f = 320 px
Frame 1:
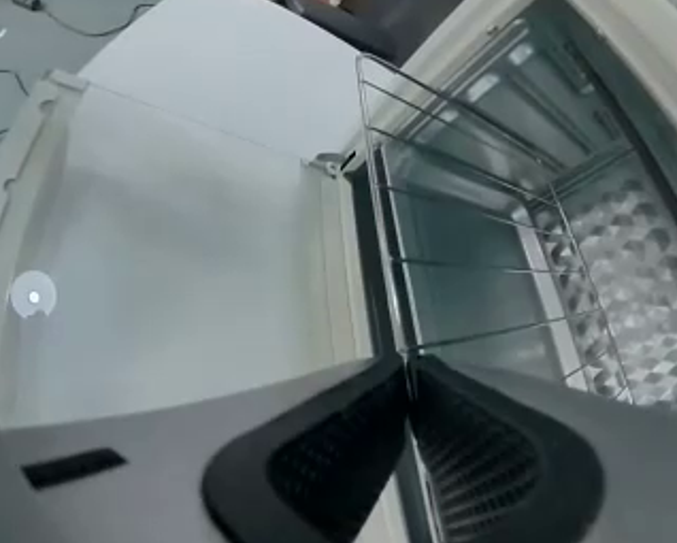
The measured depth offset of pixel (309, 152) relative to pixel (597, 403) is 0.214 m.
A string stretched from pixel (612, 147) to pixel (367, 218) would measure 0.271 m.
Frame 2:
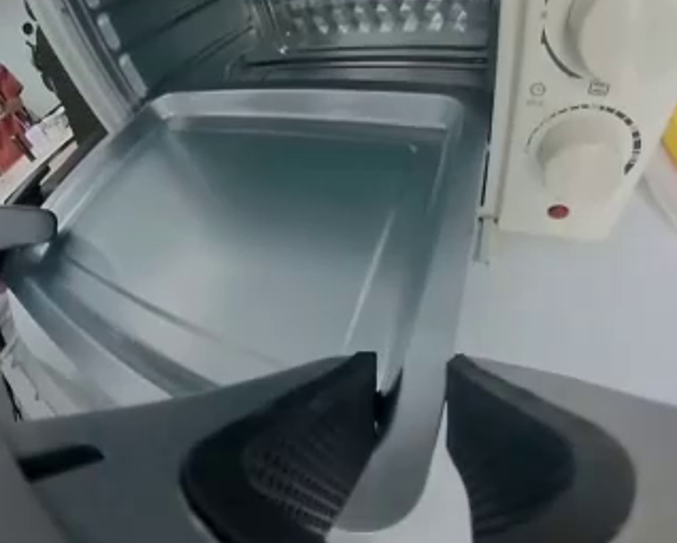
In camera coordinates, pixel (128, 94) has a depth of 0.250 m.
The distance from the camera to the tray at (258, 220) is 0.185 m.
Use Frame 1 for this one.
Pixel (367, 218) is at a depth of 0.264 m.
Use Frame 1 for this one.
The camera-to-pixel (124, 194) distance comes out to 0.195 m.
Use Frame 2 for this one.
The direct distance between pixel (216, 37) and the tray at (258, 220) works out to 0.280 m.
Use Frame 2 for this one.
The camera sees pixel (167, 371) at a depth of 0.170 m.
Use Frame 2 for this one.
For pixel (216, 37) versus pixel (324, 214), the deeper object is pixel (216, 37).
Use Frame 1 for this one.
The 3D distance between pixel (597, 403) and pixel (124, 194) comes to 0.255 m.
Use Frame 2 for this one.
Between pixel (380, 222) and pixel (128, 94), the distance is 0.271 m.
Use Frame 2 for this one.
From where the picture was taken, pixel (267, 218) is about 0.184 m away.
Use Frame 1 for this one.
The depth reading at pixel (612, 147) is 0.237 m.
